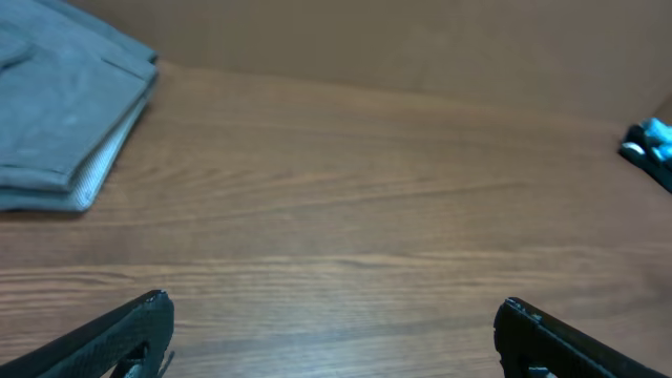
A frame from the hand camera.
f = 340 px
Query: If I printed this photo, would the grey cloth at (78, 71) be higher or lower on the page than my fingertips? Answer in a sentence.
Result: In the photo, the grey cloth at (78, 71) appears higher than the fingertips.
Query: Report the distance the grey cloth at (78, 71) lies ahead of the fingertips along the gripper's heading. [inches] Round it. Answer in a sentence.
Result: The fingertips would come level with the grey cloth at (78, 71) after a forward move of 11 in.
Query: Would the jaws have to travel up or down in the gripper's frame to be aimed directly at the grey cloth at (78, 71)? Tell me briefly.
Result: You'd move up.
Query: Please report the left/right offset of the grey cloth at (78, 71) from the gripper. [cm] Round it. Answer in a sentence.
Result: The lateral shift required before the jaws line up with the grey cloth at (78, 71) is 26 cm left.
